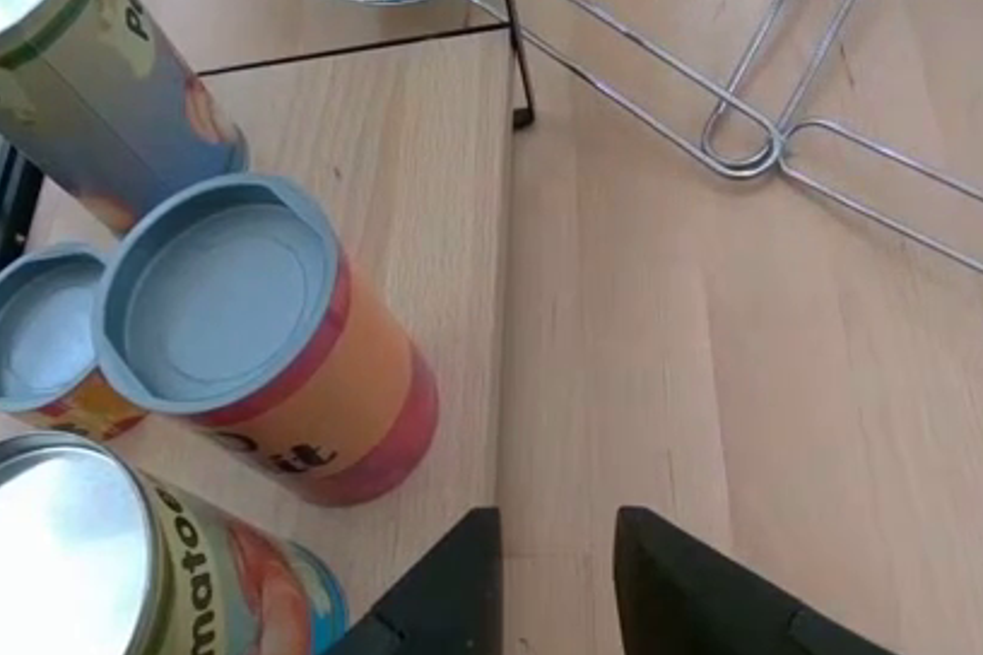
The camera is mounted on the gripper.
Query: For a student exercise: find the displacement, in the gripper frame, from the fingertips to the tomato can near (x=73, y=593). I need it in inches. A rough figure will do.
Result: 4 in left, 1 in down, 1 in forward
